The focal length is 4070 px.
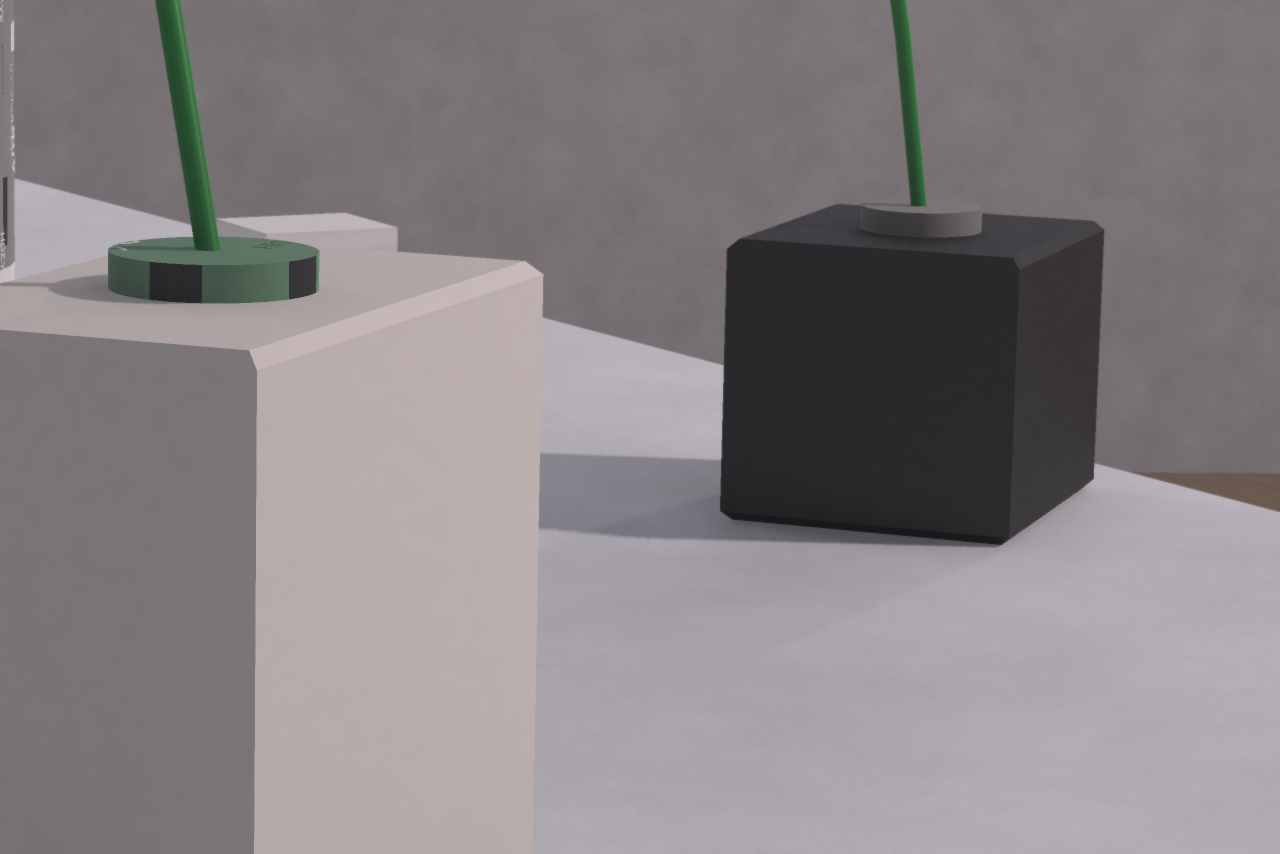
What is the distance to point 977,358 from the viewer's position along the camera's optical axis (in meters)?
0.82

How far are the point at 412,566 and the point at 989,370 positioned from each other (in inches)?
11.82

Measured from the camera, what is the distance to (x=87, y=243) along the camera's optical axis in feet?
4.07

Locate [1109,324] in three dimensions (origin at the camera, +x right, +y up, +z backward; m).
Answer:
(0.526, 0.115, -4.559)

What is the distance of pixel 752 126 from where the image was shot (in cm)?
448.4

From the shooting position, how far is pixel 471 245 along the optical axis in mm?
4480

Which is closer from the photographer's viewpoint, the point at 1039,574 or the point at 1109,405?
the point at 1039,574

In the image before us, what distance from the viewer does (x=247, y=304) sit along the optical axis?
52.5cm

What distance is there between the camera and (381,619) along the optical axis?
0.53m

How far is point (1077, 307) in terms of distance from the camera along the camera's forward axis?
2.825 ft

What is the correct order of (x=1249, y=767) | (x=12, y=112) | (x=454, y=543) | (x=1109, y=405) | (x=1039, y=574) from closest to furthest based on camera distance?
(x=454, y=543) < (x=1249, y=767) < (x=1039, y=574) < (x=12, y=112) < (x=1109, y=405)

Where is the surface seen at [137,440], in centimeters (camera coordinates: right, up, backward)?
(-6.1, -0.2, -49.4)

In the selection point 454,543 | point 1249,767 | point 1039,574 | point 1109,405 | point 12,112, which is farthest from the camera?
point 1109,405

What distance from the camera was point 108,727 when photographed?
502 mm

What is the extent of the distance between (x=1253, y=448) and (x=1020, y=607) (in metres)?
3.88

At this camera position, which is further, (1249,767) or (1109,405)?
(1109,405)

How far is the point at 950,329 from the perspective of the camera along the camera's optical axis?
0.82m

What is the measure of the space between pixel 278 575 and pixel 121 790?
0.03 metres

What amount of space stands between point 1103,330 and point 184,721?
4.11m

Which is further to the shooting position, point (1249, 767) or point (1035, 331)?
point (1035, 331)

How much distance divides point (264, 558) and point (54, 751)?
3.8 centimetres

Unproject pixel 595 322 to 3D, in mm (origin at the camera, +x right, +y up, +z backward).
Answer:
(-49, 116, -4507)

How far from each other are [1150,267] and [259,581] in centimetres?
411.1
